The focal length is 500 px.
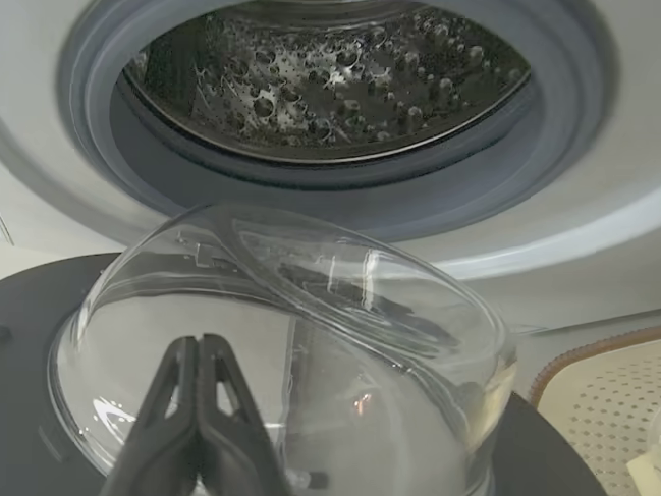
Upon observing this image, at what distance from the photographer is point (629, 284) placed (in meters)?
0.52

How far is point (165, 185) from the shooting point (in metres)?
0.38

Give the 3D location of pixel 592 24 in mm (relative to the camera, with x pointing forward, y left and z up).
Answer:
(237, -102, 89)

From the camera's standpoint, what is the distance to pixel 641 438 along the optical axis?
0.54 metres

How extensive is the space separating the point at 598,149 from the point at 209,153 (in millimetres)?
251

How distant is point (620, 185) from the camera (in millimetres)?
374

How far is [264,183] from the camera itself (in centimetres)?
43.2

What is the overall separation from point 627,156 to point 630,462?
0.34 metres

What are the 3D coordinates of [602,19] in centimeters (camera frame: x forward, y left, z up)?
(23.4, -10.5, 8.9)

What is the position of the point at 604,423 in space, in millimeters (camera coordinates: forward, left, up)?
(539, -255, -168)

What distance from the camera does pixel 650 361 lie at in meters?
0.50

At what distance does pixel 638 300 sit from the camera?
54.4 cm

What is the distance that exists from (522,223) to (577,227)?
38 mm

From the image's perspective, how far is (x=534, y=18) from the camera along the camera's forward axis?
0.23 metres

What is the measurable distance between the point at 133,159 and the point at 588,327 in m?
0.62

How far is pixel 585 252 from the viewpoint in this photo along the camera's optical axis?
463 millimetres
